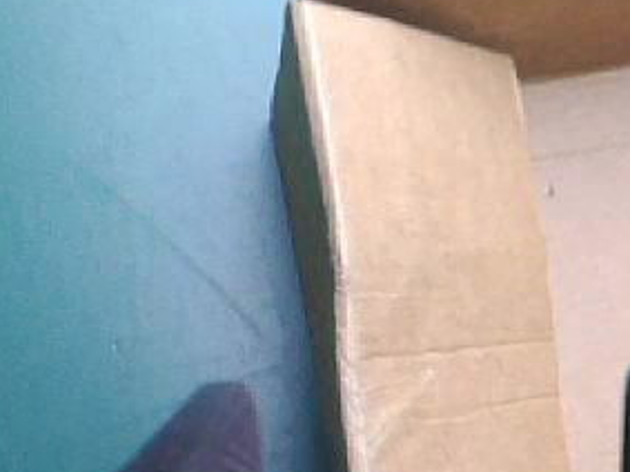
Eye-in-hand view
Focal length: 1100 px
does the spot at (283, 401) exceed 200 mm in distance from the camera Yes
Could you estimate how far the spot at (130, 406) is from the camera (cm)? Somewhere near 35.9 cm.
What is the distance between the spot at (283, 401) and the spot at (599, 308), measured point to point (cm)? Straight line: 11.0 cm.
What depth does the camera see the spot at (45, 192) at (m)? Its depth is about 0.368 m.
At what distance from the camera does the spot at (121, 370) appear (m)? Around 0.361 m.
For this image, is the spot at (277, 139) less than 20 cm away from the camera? No
